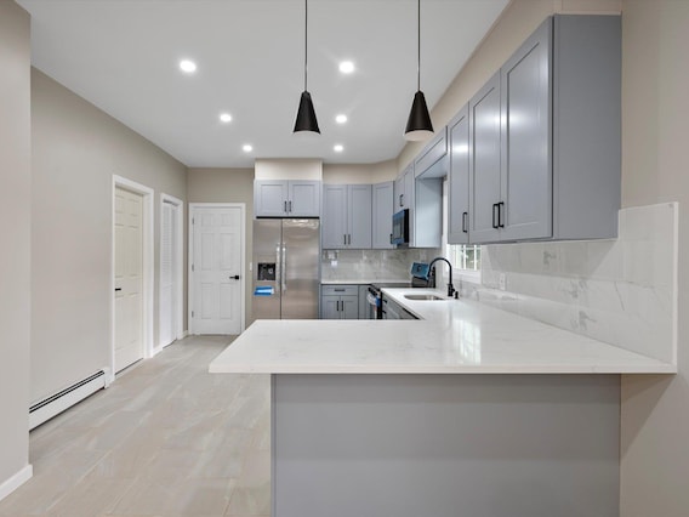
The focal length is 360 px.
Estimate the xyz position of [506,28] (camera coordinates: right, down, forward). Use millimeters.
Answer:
(892, -1275, 2064)

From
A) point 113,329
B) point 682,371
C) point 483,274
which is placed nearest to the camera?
point 682,371

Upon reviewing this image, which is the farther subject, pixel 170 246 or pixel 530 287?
pixel 170 246

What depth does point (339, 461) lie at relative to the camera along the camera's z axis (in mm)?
1479

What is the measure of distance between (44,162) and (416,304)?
10.1 feet

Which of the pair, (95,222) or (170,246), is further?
(170,246)

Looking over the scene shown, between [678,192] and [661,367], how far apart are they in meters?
0.61

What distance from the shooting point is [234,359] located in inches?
49.8

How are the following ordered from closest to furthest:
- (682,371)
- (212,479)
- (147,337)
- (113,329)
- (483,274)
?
(682,371) < (212,479) < (483,274) < (113,329) < (147,337)

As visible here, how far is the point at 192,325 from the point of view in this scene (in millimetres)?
5631

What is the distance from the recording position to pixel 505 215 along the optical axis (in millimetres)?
1894

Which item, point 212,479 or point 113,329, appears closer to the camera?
point 212,479

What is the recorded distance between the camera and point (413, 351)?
1431 millimetres

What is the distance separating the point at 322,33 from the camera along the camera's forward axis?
90.0 inches

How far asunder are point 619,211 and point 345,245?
403 cm

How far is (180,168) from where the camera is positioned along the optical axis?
5.33 m

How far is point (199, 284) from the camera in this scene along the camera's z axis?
5636 millimetres

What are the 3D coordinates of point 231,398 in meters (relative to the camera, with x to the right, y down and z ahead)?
(-1.04, 1.27, 3.26)

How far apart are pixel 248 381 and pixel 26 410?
6.29 feet

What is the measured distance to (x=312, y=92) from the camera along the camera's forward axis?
3.10m

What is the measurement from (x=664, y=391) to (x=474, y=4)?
2.06m

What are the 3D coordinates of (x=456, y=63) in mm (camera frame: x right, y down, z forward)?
(800, -1401, 2659)

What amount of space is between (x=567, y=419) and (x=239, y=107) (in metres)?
3.37
